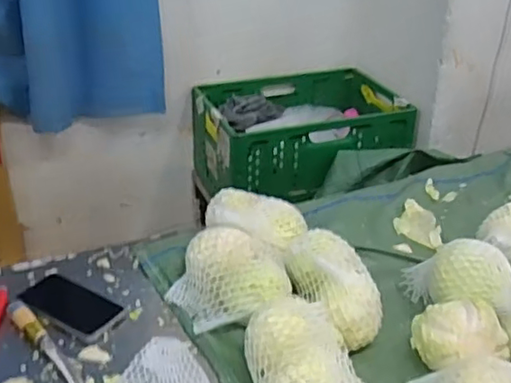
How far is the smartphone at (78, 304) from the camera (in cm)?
90.7
